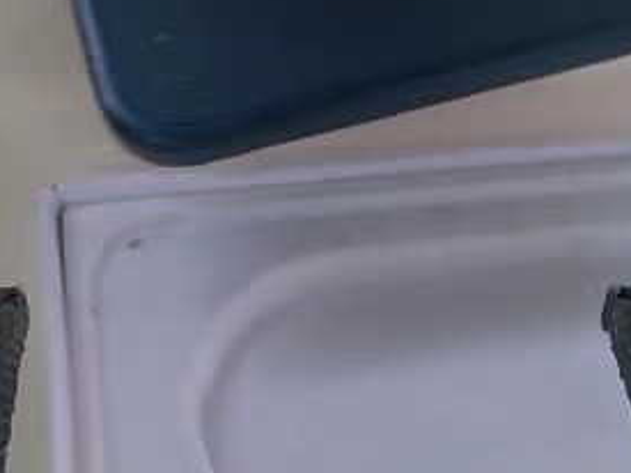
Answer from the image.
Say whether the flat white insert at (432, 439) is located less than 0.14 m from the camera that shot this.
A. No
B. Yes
A. No

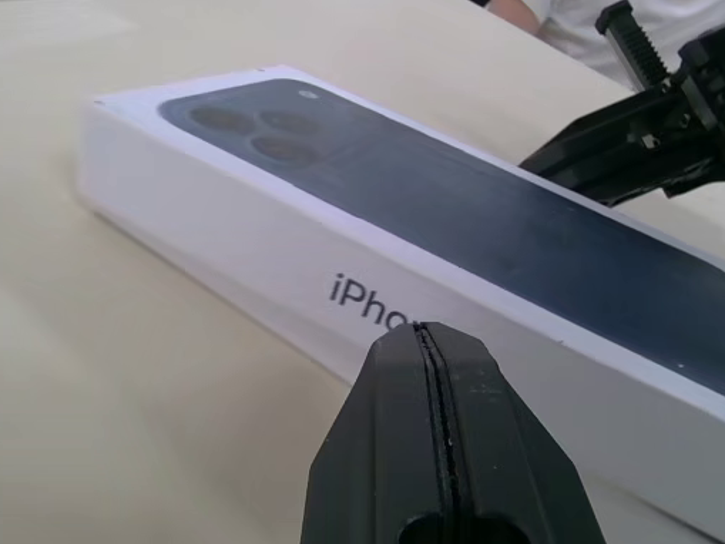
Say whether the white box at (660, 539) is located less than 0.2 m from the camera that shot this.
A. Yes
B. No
A. Yes

